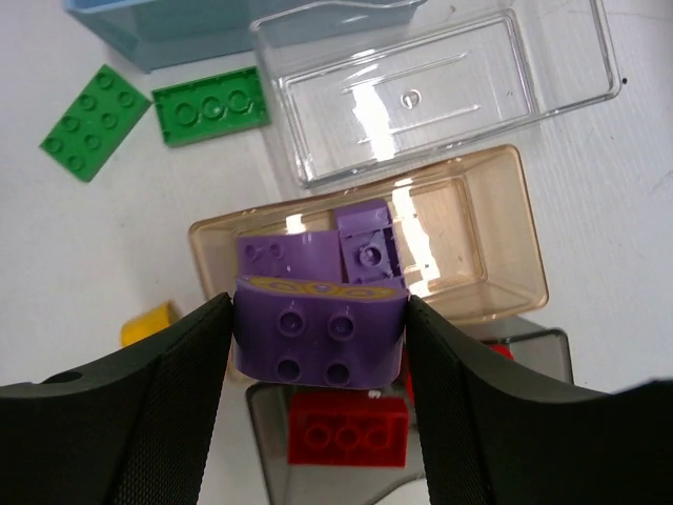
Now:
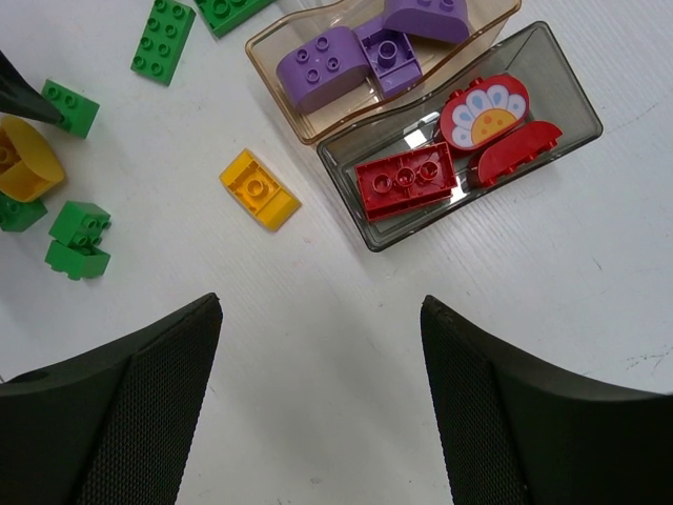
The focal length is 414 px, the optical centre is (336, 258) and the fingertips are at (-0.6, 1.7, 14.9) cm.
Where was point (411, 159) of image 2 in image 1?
[360, 421]
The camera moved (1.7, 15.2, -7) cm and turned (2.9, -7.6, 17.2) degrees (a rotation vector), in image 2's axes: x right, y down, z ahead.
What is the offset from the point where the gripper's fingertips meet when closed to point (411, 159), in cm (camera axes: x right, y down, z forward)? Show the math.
Same point in image 1: (360, 421)
Lens distortion: small
With the camera's turn undone = (360, 421) rotated by (-2.9, 7.6, -17.2) degrees = (469, 426)
Parallax in y = 426 - 159 = 267 px
Pixels from centre = 426 - 258 = 168 px
Depth = (focal length * move down - pixels from centre * move ahead) / parallax = (414 * 15.2 - 168 * (-7)) / 267 = (6292.8 - (-1176)) / 267 = 7468.8 / 267 = 28.0 cm
Right of the camera = (x - centre x) * depth / focal length = (411 - 336) * 28.0 / 414 = 5.1 cm
Down from the camera = (y - centre y) * depth / focal length = (159 - 258) * 28.0 / 414 = -6.7 cm
From the fingertips = (right, down, depth) - fingertips = (5.1, -6.7, 28.0) - (-0.6, 1.7, 14.9) = (5.7, -8.4, 13.1) cm
If I closed now, would that point be between the fingertips? no
